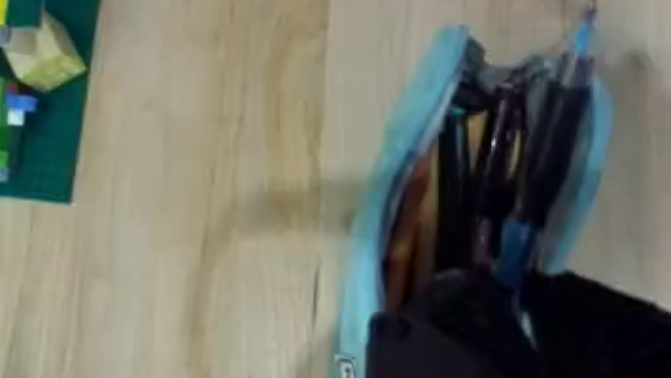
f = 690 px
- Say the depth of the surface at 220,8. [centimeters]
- The depth is 41.0 cm.
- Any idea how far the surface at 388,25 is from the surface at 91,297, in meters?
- Just about 0.229 m.
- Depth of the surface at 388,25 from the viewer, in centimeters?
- The surface at 388,25 sits about 39.3 cm away.
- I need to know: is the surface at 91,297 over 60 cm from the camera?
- no
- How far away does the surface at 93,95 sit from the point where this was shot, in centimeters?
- Approximately 41.3 cm.
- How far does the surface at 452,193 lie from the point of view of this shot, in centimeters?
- Depth: 33.8 cm.
